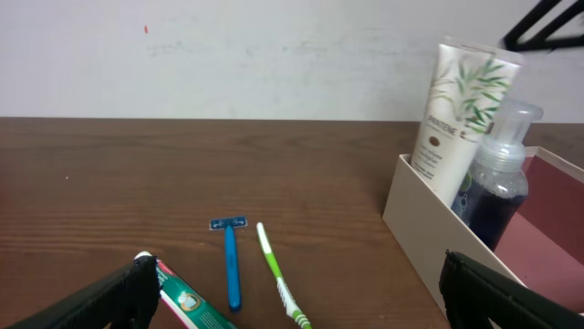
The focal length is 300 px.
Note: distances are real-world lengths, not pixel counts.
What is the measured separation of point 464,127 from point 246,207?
0.256 metres

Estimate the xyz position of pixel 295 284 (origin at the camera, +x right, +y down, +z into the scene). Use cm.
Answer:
(0.1, 11.4, 28.4)

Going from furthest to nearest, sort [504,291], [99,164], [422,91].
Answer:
[422,91] → [99,164] → [504,291]

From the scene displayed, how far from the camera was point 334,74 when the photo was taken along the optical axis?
57.6 cm

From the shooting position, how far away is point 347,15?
521 mm

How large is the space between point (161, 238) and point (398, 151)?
0.400 meters

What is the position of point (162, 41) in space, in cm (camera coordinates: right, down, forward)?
(-23.2, -21.8, 52.0)

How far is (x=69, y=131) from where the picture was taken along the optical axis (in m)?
0.536

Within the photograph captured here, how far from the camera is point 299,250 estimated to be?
32.1 centimetres

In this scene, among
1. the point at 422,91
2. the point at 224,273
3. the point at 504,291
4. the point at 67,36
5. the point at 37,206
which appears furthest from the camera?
the point at 422,91

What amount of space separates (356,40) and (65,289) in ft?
1.794

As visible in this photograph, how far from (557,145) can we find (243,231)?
2.053 ft

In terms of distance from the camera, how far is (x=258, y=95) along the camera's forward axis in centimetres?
58.7

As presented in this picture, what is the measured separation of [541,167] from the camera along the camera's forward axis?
35.0cm

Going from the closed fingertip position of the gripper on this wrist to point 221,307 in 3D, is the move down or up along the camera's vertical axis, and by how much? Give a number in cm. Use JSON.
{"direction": "down", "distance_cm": 9.2}

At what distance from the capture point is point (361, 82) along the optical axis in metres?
0.590

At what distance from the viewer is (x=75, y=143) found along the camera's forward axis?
498mm

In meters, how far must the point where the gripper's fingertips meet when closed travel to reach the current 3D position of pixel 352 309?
0.202

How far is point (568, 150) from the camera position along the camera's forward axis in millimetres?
558

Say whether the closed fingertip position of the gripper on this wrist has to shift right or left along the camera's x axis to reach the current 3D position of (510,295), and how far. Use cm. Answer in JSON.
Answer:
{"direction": "right", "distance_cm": 5.0}

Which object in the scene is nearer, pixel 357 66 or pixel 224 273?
pixel 224 273

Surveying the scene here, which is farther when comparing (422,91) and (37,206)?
(422,91)

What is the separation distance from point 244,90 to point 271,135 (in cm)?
11.0

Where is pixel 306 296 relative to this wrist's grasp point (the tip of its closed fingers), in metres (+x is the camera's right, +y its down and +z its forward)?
(0.012, 0.088, 0.179)

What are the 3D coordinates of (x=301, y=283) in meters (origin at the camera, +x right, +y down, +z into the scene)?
(0.007, 0.114, 0.285)

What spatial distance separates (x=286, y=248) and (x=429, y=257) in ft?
0.468

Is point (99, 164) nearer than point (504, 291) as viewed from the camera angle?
No
